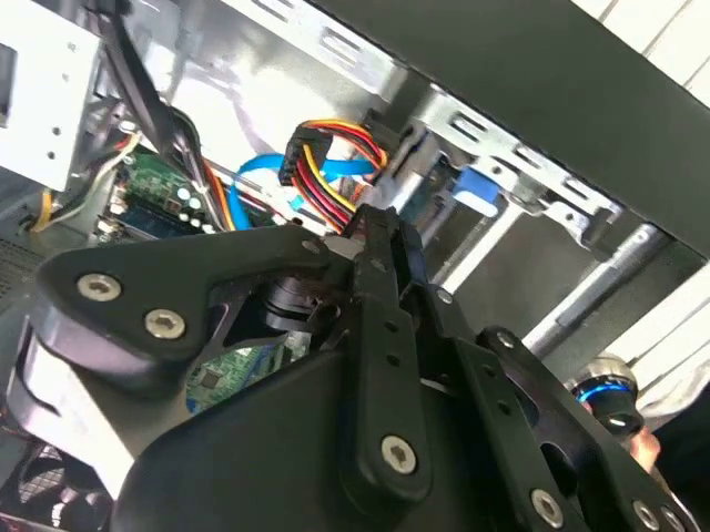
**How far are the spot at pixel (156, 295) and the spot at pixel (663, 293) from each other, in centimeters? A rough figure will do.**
Roughly 18 centimeters.

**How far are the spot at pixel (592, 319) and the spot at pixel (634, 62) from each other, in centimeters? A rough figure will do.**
Roughly 9 centimeters.

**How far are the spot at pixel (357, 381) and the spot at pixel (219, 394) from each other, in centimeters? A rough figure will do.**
Roughly 40 centimeters.

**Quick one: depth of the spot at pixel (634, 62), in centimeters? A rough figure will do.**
Its depth is about 13 centimeters.

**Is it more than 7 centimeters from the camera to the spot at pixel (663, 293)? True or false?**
True.

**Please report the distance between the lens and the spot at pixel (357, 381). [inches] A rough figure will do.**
It's 3 inches away.

